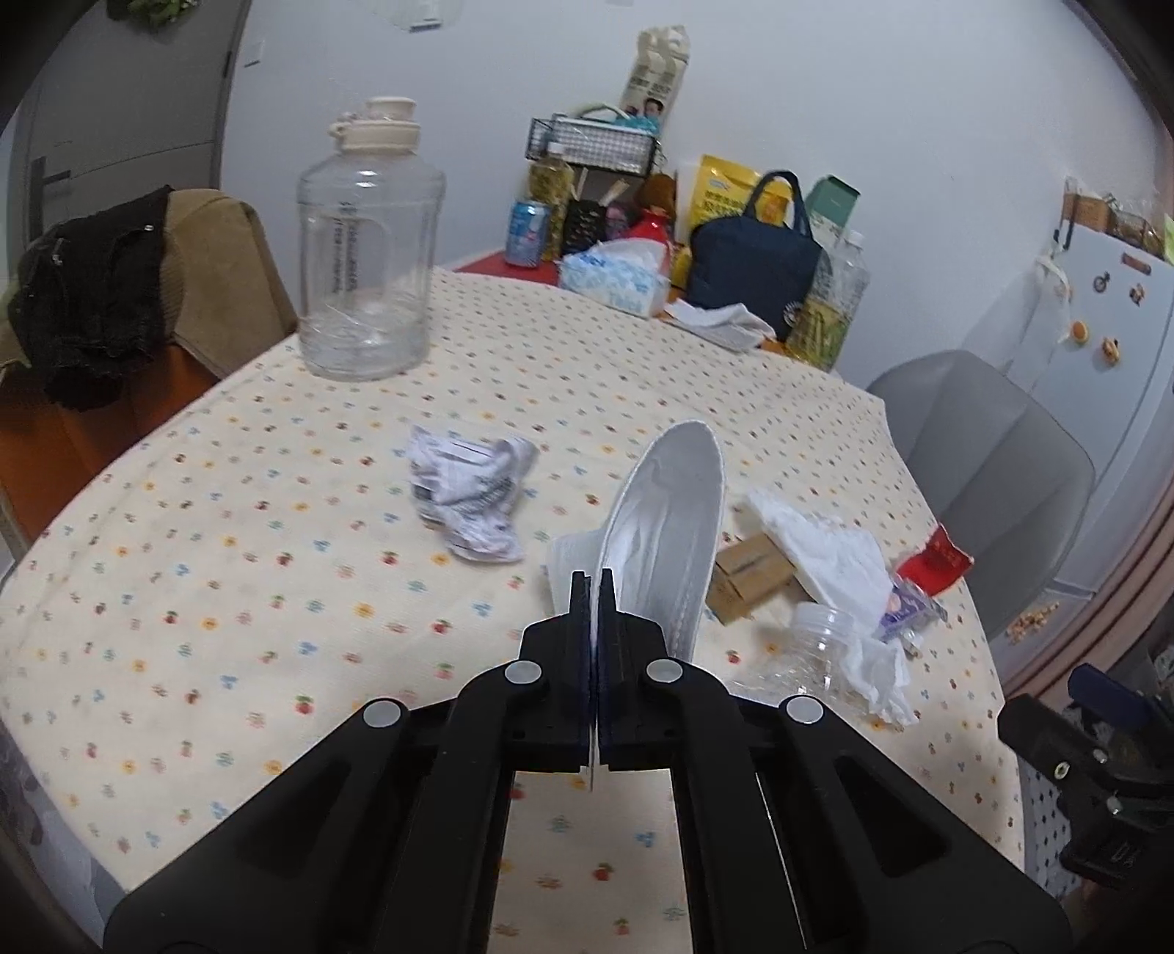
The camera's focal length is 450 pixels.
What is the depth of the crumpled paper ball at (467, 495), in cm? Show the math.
Physical size ≈ 5.7 cm
Edge pixels: (462, 559), (472, 441)
Size in pixels = √((472 − 462)² + (559 − 441)²) = 118 px
Depth = focal length × physical size ÷ size in pixels = 450 × 5.7 ÷ 118 = 21.7 cm
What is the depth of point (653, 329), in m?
0.558
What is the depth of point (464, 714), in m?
0.066
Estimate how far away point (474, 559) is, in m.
0.220
